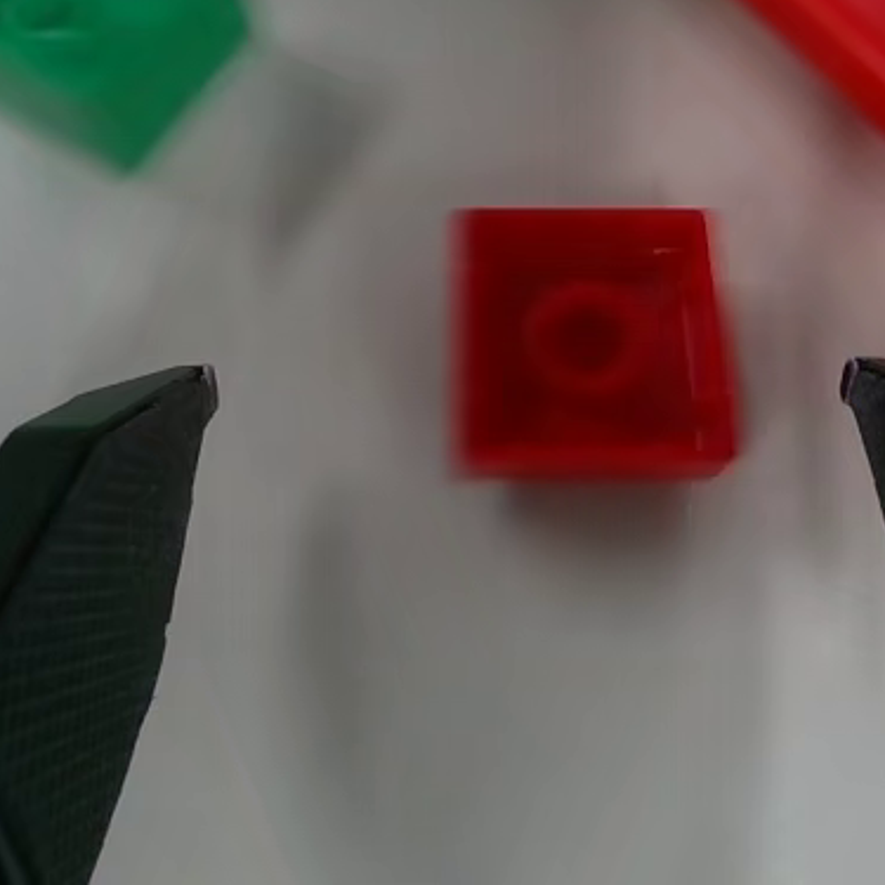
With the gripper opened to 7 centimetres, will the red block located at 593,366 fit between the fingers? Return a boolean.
True
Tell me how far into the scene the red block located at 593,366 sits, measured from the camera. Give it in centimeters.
11.8
